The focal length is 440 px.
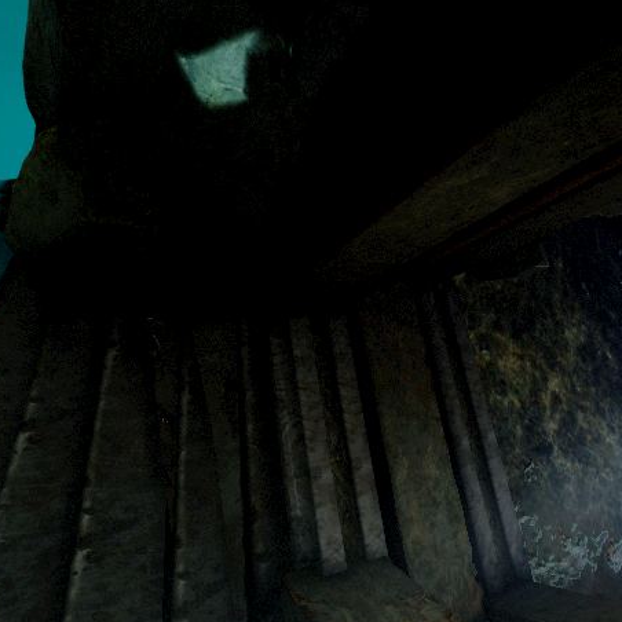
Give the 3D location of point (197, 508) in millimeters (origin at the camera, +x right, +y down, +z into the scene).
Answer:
(-777, 1340, 3135)

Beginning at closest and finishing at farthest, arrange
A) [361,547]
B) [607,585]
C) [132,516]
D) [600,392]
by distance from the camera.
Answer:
[361,547] → [132,516] → [607,585] → [600,392]

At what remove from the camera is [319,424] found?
302 centimetres

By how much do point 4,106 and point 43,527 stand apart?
4512 millimetres

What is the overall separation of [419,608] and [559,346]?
325 centimetres

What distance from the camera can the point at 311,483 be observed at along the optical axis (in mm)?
2889

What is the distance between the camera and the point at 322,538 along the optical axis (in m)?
2.82

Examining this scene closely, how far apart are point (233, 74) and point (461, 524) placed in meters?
3.36

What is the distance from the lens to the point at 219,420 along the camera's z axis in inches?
131

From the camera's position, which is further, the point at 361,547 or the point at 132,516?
the point at 132,516

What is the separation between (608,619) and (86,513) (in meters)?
3.34

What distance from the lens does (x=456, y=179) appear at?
1.68 m

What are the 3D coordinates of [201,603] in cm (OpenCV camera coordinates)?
(-70, 187, 299)

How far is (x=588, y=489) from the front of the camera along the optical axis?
4218mm

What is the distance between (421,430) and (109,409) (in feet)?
7.65

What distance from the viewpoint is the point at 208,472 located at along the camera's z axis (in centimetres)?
322

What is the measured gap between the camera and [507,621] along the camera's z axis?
10.1ft

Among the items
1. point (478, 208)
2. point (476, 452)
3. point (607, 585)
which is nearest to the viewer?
point (478, 208)

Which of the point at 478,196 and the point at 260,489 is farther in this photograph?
the point at 260,489

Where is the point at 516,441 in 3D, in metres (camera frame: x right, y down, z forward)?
(1.83, 1.14, 3.99)

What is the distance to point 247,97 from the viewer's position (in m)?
2.26

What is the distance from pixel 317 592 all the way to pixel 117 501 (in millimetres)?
1513

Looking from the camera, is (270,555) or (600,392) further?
(600,392)
